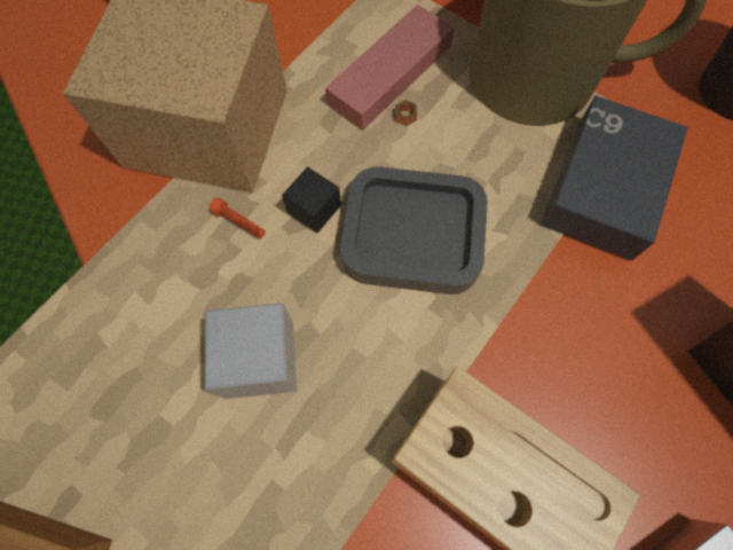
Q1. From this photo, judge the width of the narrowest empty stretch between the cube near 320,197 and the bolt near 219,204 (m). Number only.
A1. 0.017

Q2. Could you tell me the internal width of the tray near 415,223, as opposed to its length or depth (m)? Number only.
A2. 0.050

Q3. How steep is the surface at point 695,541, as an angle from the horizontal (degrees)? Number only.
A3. 89

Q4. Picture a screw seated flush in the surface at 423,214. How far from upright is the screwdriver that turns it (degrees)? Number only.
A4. 0

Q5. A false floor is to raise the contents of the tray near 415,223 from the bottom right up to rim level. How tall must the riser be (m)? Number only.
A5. 0.008

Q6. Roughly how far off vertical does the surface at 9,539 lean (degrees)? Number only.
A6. 90

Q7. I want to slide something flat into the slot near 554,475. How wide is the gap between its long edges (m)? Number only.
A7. 0.011

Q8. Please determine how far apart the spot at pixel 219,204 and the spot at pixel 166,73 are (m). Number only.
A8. 0.071

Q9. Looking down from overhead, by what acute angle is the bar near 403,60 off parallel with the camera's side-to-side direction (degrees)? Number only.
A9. 49

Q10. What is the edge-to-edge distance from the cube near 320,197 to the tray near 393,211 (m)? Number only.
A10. 0.005

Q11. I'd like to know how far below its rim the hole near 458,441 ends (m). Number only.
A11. 0.020

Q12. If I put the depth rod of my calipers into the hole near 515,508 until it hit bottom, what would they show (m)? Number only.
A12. 0.013

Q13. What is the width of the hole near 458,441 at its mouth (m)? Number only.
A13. 0.013

